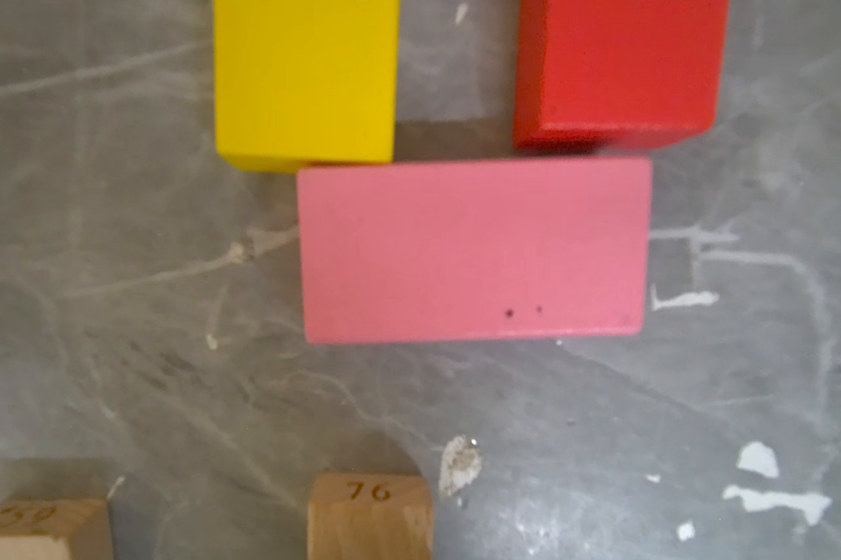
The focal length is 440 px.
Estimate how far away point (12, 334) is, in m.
0.094
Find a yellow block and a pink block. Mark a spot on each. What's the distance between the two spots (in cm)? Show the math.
Yellow block: pixel (305, 18), depth ≈ 7.1 cm
Pink block: pixel (445, 251), depth ≈ 7.6 cm
Difference in the image plane ≈ 4.1 cm
Depth difference = 7.6 − 7.1 = 0.5 cm
Total distance = √(difference in the image plane² + depth difference²) = √(4.1² + 0.5²) = 4.1 cm
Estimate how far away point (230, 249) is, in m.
0.091
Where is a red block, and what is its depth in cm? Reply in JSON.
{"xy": [621, 26], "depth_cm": 7.1}
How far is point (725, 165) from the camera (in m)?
0.088
